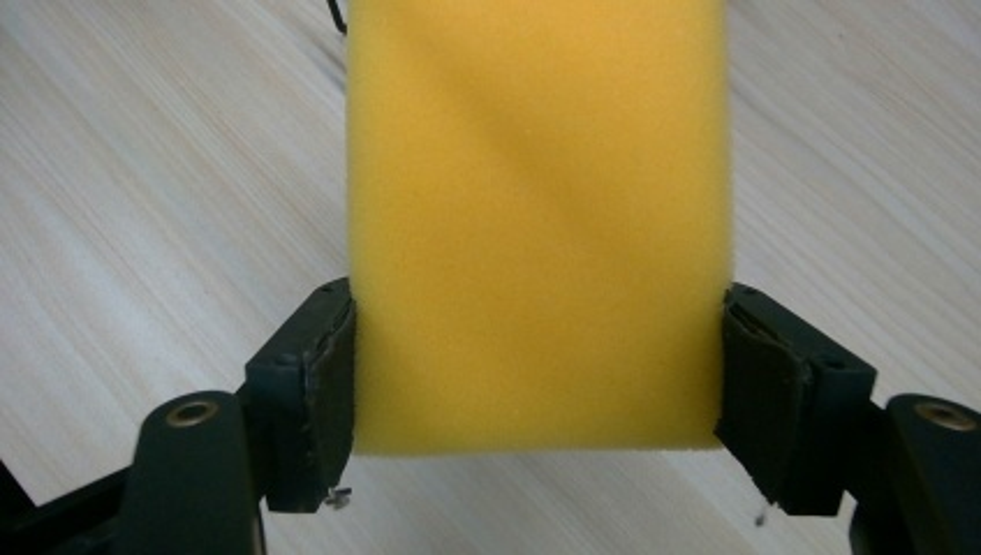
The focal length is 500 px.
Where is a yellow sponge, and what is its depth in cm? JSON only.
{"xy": [540, 132], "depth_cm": 8.9}
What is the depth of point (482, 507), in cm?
20.3
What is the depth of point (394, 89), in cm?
8.9
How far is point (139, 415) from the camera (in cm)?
20.3
